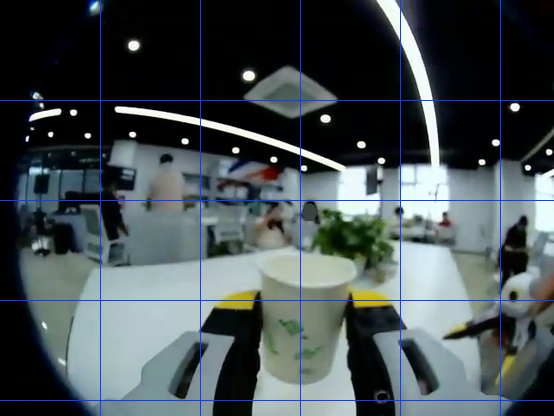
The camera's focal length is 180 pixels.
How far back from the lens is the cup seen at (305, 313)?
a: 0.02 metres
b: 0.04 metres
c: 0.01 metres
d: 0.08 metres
d
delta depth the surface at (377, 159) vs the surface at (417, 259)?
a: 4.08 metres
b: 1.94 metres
a
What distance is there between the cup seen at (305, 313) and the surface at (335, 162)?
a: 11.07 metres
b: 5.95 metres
b
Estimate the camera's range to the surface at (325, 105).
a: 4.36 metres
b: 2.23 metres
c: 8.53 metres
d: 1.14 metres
b
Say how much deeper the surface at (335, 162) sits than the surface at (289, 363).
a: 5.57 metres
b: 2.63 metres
a
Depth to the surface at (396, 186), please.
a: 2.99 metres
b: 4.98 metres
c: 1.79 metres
b
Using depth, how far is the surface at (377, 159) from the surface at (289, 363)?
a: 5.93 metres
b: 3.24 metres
a
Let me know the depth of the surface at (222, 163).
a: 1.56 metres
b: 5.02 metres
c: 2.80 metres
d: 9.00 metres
b
